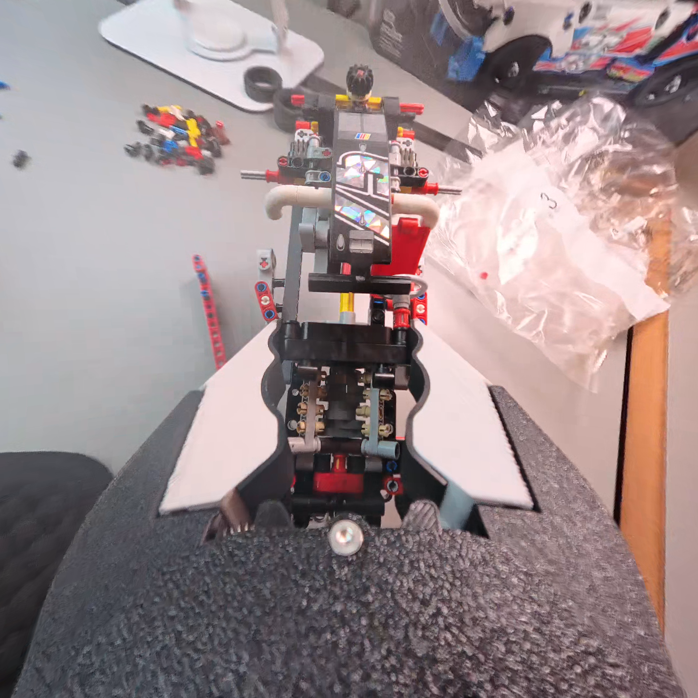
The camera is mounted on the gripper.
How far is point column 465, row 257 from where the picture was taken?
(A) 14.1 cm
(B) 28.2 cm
B
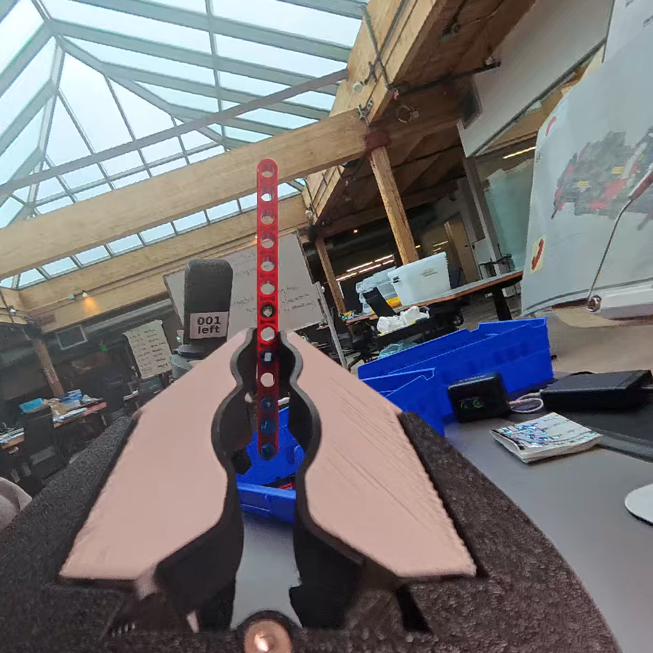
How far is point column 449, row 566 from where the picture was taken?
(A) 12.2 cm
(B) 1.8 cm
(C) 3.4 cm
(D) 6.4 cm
D
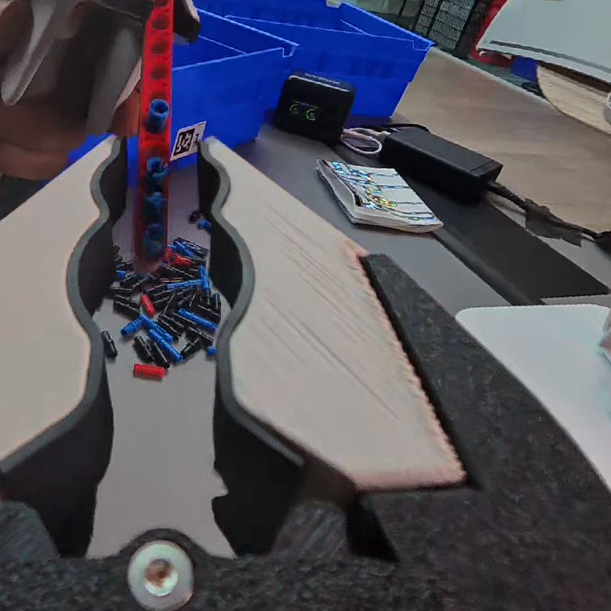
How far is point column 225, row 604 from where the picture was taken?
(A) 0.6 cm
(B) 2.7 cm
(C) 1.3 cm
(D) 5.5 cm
D
